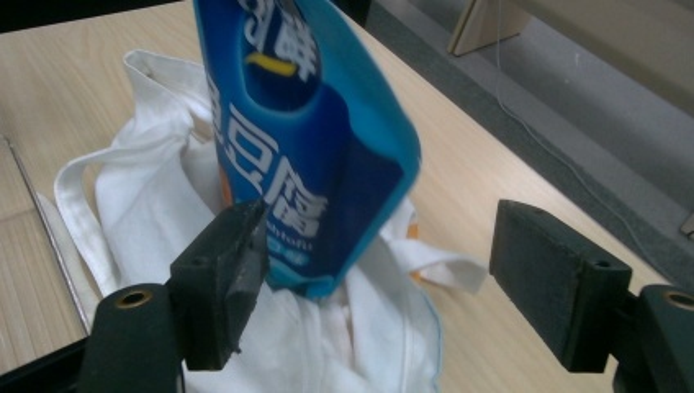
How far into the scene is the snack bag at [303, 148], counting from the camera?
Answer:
161 mm
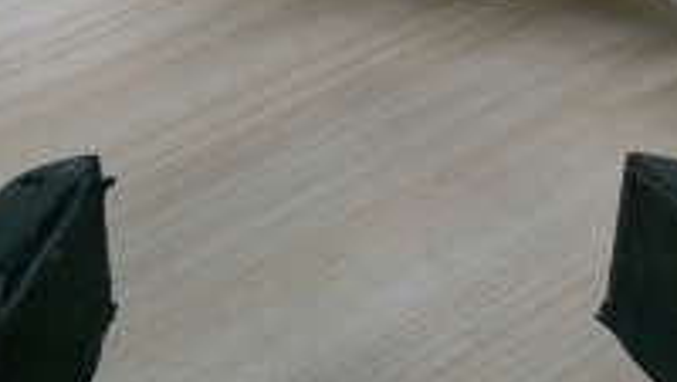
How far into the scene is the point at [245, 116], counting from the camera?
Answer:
176 mm
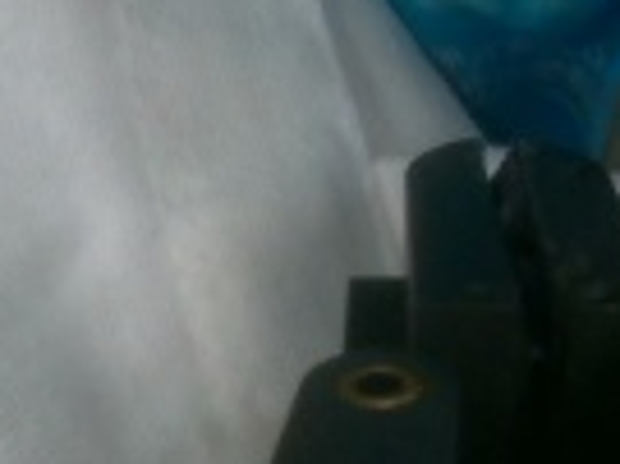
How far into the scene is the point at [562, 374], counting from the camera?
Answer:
78 mm
